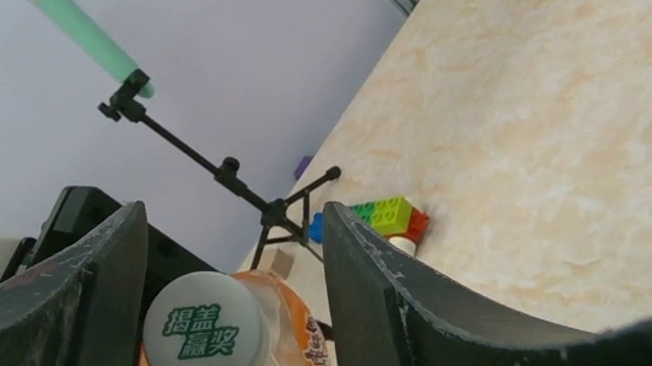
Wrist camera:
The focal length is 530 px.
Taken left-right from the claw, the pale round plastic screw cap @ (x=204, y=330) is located 0.7 cm to the left.
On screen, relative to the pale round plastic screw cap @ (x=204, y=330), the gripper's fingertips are higher.
